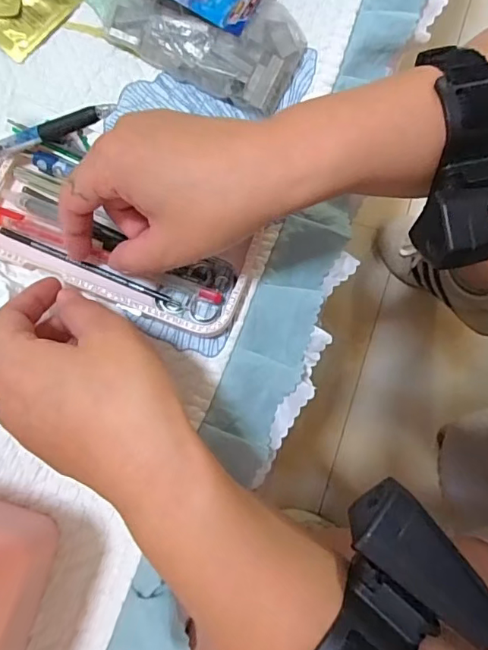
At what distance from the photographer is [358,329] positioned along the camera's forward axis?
30.81 inches

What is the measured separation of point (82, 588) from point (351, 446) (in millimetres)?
547

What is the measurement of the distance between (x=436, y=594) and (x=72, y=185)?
0.248m

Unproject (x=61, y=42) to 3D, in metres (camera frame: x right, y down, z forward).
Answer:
(-0.127, -0.197, 0.339)

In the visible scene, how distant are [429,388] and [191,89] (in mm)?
607

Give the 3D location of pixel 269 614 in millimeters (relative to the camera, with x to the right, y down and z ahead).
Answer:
(10, 112, 203)

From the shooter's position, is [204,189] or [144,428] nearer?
[144,428]

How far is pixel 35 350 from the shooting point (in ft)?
0.740

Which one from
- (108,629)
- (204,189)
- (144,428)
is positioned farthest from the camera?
(108,629)

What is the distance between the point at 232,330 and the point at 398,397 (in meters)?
0.541

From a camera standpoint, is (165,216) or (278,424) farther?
(278,424)

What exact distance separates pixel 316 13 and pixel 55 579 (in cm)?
39.9

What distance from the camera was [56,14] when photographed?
340 millimetres

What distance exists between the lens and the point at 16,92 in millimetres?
336

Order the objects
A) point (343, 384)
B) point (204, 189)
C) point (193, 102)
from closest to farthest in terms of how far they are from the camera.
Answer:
1. point (204, 189)
2. point (193, 102)
3. point (343, 384)

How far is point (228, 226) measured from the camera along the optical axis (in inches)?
9.41

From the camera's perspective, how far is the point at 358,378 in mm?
787

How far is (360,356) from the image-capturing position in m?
0.785

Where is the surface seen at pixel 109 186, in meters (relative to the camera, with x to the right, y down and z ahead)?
(-0.065, -0.067, 0.240)

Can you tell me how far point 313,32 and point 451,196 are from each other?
182 mm

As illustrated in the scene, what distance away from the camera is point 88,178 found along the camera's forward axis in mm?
241

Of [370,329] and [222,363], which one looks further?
[370,329]

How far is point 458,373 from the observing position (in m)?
0.774
